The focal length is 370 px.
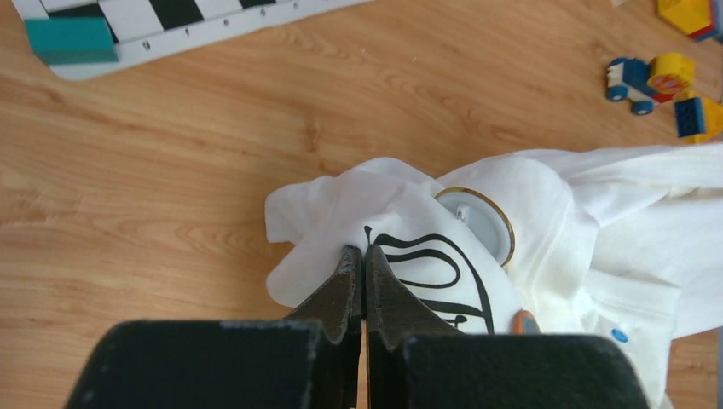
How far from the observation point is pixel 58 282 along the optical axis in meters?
0.283

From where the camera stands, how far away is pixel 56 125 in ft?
0.949

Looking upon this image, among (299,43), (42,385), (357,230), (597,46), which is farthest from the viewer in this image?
(597,46)

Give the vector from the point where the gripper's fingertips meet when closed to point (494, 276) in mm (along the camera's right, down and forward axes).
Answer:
(56, 12, 11)

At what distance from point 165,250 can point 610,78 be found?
63.7cm

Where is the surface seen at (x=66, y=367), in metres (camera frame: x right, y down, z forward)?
(-0.234, 0.124, 0.282)

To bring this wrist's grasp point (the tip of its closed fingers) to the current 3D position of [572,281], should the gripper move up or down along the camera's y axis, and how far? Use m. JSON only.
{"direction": "down", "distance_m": 0.023}

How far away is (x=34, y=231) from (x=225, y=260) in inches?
5.55

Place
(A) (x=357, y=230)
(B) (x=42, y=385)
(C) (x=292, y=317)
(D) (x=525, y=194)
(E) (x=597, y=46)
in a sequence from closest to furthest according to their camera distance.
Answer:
(C) (x=292, y=317) < (A) (x=357, y=230) < (D) (x=525, y=194) < (B) (x=42, y=385) < (E) (x=597, y=46)

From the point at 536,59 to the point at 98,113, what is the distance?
1.709ft

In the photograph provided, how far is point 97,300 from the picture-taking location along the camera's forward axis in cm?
29.2

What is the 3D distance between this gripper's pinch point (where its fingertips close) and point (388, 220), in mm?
19

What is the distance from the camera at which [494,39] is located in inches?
18.97

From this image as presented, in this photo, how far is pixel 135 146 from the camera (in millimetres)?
310

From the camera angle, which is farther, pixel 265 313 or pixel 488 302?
pixel 265 313

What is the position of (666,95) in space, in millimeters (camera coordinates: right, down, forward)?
(448, -170, 547)

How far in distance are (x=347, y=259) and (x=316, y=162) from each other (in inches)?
10.28

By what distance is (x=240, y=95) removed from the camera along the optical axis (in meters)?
0.347

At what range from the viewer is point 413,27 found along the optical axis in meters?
0.431

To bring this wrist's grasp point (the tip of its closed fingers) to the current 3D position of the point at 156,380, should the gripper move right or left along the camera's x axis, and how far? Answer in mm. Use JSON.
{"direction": "left", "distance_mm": 16}

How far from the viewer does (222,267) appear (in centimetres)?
33.2

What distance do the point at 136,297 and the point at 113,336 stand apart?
32.5 cm

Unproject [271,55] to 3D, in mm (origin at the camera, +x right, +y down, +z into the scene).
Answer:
(-95, -150, 362)

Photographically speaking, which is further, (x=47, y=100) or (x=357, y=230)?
(x=47, y=100)

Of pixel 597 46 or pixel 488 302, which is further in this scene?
pixel 597 46

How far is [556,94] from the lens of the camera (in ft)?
1.714

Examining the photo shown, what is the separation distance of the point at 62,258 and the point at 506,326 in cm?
32.6
